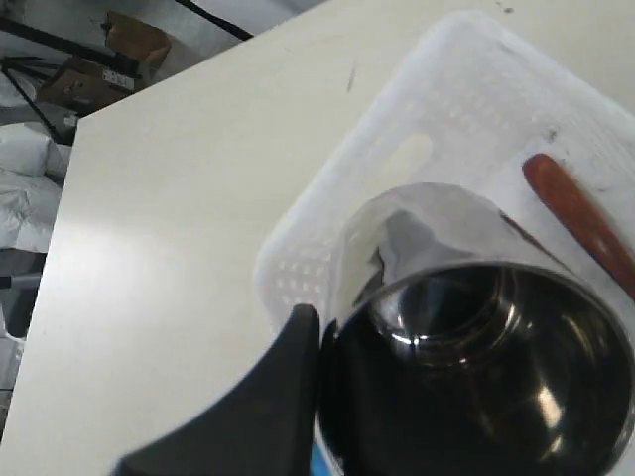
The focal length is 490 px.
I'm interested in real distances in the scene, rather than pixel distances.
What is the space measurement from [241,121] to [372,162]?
24.1cm

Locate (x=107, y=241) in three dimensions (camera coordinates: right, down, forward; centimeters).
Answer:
(-24.2, 2.6, 57.1)

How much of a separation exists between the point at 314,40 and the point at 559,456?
323mm

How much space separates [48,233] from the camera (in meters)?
1.57

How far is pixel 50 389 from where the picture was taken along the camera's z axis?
0.60m

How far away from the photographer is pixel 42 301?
2.244 ft

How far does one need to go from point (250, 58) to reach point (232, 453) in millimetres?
414

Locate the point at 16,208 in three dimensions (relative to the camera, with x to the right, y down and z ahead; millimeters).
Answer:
(-934, -33, 1536)

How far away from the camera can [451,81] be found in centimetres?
19.1

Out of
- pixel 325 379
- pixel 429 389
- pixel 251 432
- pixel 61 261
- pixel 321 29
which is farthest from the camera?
pixel 61 261

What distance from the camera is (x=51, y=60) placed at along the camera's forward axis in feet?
7.63

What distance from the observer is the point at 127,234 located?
0.54 metres

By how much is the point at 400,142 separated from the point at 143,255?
0.37 meters

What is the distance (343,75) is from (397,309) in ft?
0.72

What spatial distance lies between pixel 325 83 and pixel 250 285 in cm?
15.8

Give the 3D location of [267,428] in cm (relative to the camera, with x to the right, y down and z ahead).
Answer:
(-0.6, 2.8, 6.5)

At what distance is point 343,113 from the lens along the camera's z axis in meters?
0.33

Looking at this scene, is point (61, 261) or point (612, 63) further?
point (61, 261)

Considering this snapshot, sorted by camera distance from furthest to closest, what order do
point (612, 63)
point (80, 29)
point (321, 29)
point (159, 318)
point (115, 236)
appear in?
point (80, 29)
point (115, 236)
point (159, 318)
point (321, 29)
point (612, 63)

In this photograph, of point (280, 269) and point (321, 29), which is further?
point (321, 29)

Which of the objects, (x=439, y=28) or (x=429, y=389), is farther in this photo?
(x=439, y=28)

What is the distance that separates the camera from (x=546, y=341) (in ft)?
0.45

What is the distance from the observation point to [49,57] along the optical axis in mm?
2302
